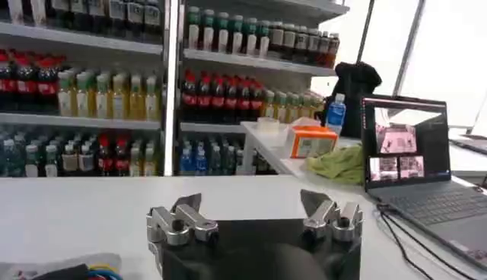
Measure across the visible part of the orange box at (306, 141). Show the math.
True size: about 16.2 cm
Endpoints: (285, 141), (335, 141)
Size in the image = 335 - 285 = 50 px
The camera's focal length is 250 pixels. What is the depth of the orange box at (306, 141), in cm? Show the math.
Distance from the camera = focal length * true size / size in the image = 250 * 16.2 / 50 = 81.0 cm
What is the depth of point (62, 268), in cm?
29.7
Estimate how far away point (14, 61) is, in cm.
106.3
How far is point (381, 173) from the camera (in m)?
0.640
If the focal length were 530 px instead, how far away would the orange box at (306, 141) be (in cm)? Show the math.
Distance from the camera = focal length * true size / size in the image = 530 * 16.2 / 50 = 171.7 cm
